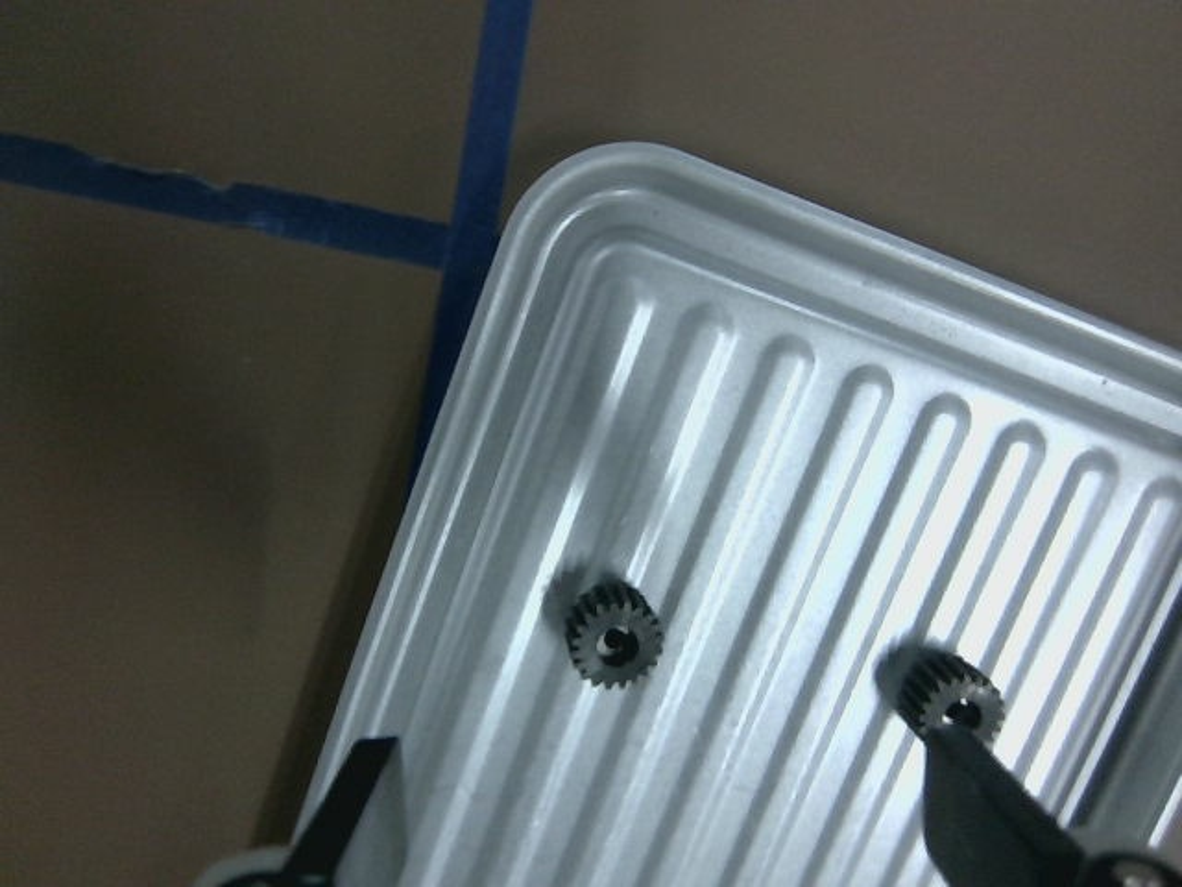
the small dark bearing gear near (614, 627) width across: 0.021 meters
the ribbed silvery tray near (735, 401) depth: 0.196 meters
